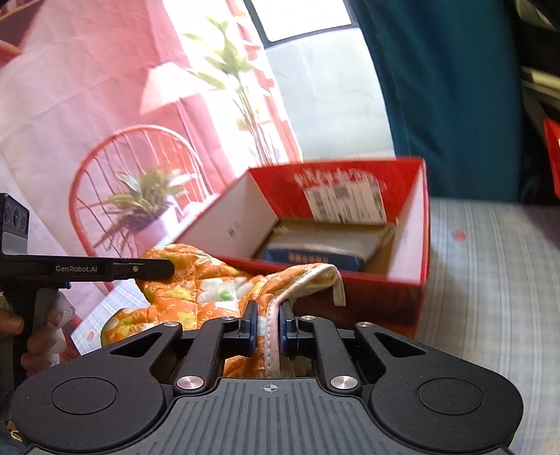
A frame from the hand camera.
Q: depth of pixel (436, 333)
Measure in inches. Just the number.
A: 9.7
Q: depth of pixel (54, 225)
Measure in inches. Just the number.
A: 16.8
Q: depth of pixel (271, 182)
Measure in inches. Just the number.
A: 18.0
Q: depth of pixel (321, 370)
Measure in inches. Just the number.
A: 2.5
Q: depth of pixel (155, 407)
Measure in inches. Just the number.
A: 1.8
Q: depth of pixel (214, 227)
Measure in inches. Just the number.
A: 15.5
